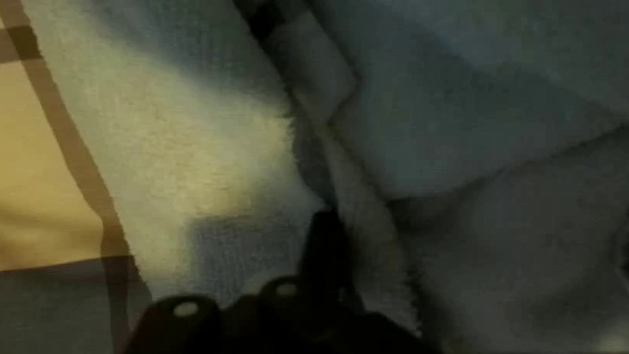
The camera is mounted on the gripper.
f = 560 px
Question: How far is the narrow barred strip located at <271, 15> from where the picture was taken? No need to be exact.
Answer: 5 in

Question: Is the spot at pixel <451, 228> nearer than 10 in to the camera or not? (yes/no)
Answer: Yes

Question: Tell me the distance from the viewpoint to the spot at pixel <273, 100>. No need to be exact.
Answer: 5 in

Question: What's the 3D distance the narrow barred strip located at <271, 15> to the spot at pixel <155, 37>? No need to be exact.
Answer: 1 in

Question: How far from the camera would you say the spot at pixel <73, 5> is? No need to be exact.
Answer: 5 in

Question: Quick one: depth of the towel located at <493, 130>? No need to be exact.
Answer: 5 in

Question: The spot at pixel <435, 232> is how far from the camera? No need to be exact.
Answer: 6 in

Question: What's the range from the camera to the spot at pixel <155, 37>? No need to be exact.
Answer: 5 in

